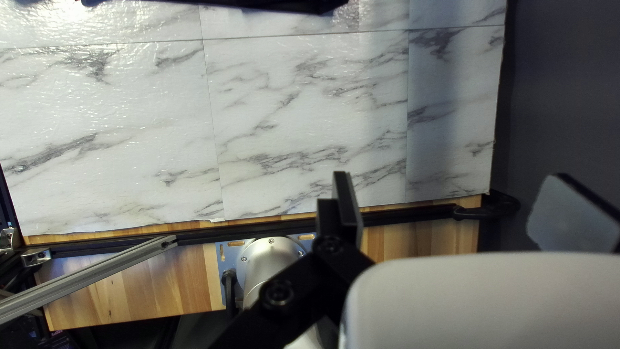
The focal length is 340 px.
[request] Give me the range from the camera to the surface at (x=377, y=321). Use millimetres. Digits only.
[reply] 67
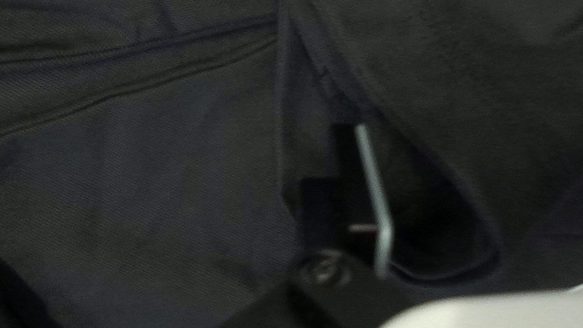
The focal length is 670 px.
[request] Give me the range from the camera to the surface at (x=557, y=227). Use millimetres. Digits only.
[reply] 245
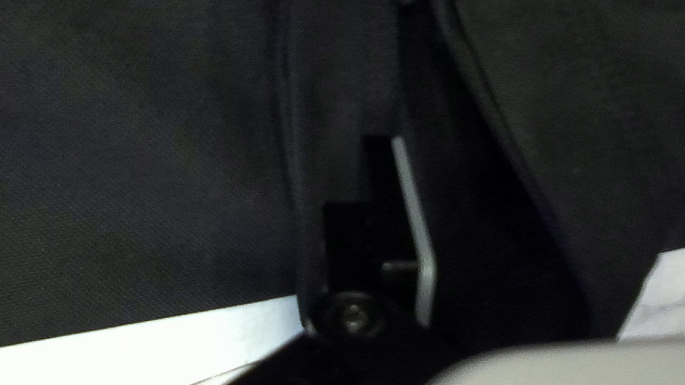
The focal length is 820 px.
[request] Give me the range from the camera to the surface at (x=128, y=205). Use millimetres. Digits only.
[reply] 169
